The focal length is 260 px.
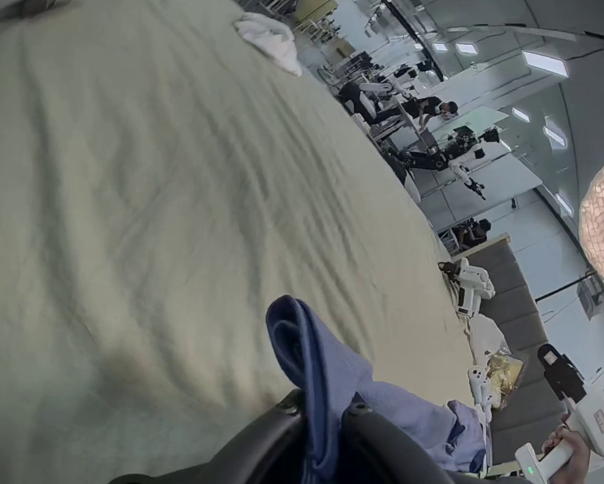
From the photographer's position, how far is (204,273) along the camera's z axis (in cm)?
19.8

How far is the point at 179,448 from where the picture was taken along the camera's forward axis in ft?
0.38

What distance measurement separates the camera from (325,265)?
1.091ft

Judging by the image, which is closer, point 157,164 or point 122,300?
point 122,300

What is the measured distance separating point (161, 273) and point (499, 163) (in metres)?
3.97

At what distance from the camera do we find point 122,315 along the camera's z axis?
0.14 metres

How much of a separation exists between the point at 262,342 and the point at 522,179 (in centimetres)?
349.7

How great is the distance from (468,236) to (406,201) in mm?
3375

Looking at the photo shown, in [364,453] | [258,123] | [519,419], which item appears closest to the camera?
[364,453]

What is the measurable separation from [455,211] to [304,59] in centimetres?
327.4

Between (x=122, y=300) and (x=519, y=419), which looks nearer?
(x=122, y=300)

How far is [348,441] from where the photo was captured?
0.226ft

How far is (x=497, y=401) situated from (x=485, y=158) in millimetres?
3589

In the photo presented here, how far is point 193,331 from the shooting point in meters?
0.17

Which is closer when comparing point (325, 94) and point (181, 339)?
point (181, 339)

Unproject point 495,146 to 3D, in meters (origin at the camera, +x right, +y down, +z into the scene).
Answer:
(2.863, -1.578, 3.045)

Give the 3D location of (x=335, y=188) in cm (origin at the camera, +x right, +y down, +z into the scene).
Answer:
(6.2, -10.1, 48.0)

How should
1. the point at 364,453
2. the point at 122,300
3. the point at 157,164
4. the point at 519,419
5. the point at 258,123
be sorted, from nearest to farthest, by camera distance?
the point at 364,453 < the point at 122,300 < the point at 157,164 < the point at 258,123 < the point at 519,419

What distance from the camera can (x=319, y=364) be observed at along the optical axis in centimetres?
9.1

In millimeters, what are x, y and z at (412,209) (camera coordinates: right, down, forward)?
(484, -154, 1071)

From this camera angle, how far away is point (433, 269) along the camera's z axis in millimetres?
874

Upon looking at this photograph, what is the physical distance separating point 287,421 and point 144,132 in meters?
0.26

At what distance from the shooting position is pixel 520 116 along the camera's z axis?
5.03 m
